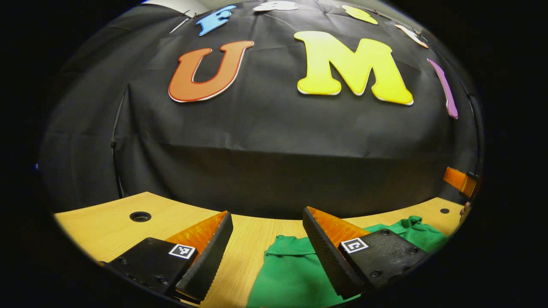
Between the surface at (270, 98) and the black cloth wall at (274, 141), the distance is 118 mm.
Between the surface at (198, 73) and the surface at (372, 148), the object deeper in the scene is the surface at (198, 73).
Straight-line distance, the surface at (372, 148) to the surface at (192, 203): 523 mm.
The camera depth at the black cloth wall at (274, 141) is 295 mm.
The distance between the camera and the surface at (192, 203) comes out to 336 mm.
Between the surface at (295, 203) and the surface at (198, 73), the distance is 531 mm.
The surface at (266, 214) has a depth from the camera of 326 mm.
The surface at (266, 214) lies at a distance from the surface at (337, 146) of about 259 mm.
